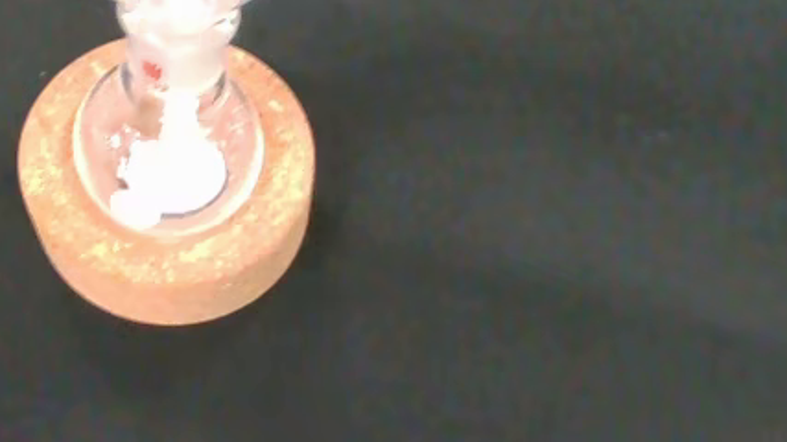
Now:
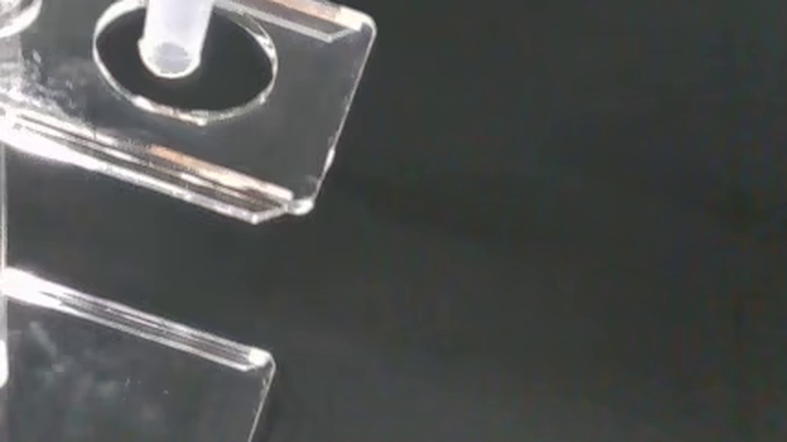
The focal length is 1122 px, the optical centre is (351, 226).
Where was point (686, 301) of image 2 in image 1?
out of view
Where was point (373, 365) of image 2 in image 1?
out of view
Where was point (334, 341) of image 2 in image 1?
out of view
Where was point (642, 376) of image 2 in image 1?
out of view
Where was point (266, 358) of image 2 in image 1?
out of view
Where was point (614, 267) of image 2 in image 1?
out of view
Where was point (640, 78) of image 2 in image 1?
out of view
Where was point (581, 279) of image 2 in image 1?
out of view
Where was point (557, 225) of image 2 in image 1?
out of view
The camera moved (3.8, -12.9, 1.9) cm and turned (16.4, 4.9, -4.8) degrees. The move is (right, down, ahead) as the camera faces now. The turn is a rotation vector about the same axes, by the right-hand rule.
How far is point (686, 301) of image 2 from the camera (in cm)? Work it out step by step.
Same point in image 1: out of view, so can't triangulate
Estimated depth: about 53.3 cm
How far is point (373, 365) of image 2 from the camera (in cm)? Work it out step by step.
Same point in image 1: out of view, so can't triangulate
Estimated depth: about 46.7 cm
